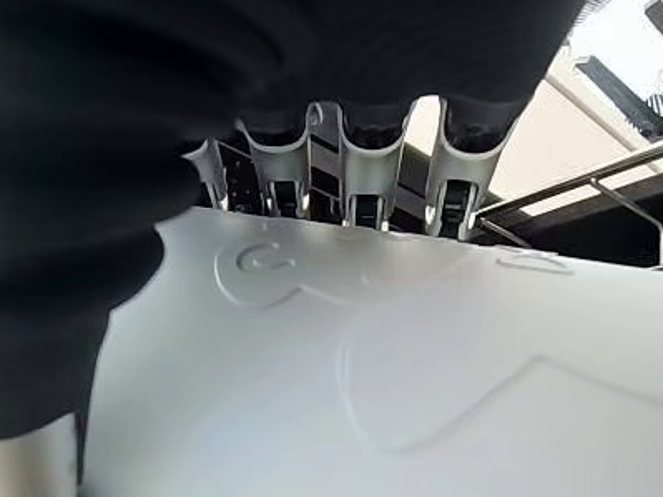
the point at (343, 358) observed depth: 9 centimeters
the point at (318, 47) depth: 6 centimeters
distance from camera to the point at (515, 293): 10 centimeters
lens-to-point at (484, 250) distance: 11 centimeters
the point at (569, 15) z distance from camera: 7 centimeters
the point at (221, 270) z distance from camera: 10 centimeters
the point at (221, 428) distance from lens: 9 centimeters
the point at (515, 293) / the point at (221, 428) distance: 6 centimeters
